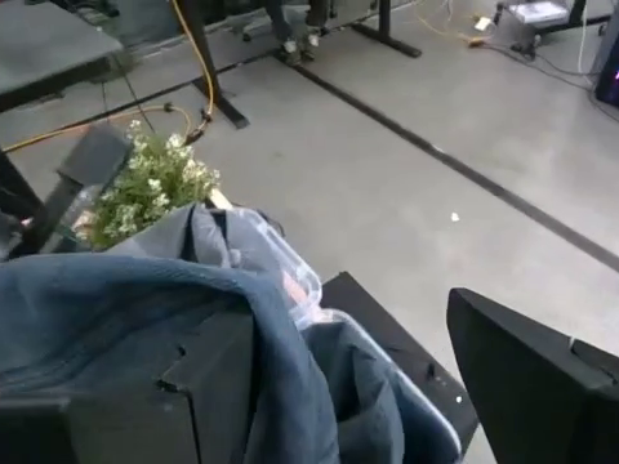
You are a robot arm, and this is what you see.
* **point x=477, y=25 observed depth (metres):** 3.18
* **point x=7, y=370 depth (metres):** 0.12
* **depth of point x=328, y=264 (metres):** 1.76
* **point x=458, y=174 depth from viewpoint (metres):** 2.06
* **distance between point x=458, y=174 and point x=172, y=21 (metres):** 2.87
